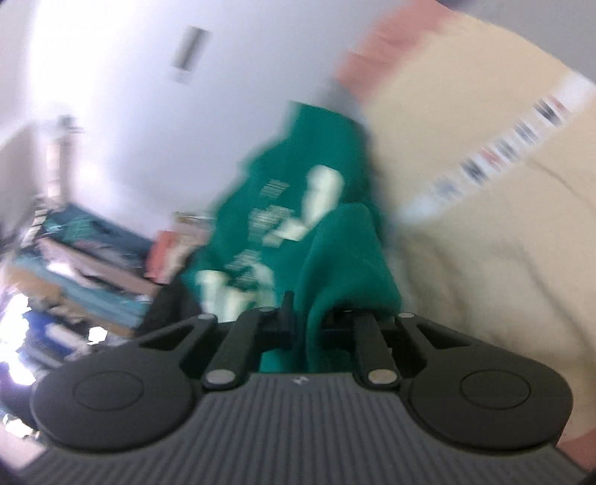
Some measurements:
The estimated depth of the surface at <195, 35> from the camera is 114 cm.
From the viewpoint of this photo, the surface at <465, 447> is 3 cm away.
From where the picture was taken, the surface at <512, 260> is about 15 cm away.
